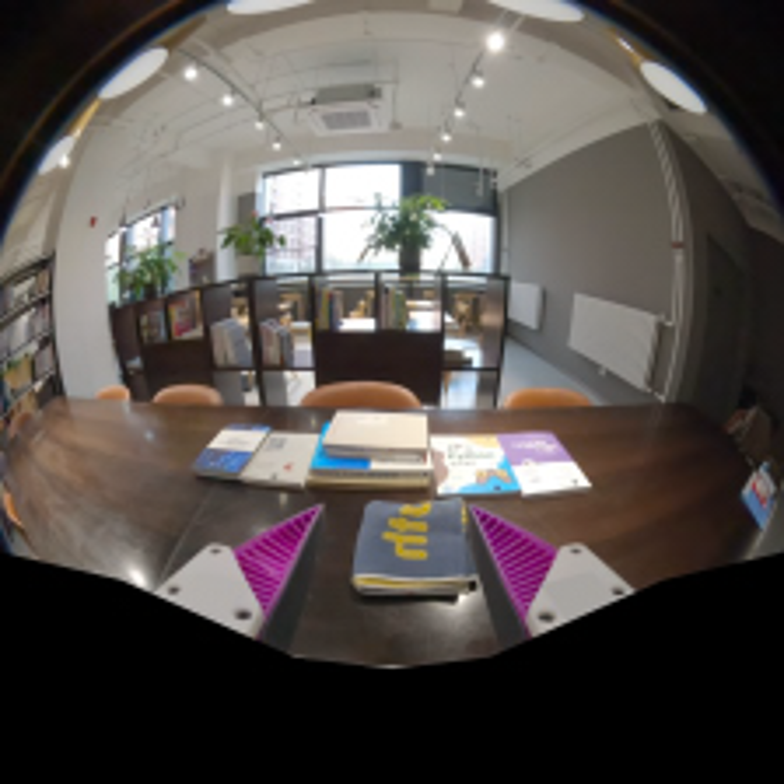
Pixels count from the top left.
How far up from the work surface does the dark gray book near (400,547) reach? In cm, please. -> It's 4.7 centimeters tall.
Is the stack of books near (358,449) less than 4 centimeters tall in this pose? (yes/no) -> no
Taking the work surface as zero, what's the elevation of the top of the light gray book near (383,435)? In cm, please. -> It reaches 8.9 centimeters.
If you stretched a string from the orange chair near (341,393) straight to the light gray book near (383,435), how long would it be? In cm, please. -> They're about 42.0 centimeters apart.
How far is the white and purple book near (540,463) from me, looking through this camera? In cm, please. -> Looks like 66.5 centimeters.
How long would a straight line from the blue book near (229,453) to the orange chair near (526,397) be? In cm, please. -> Best guess: 97.8 centimeters.
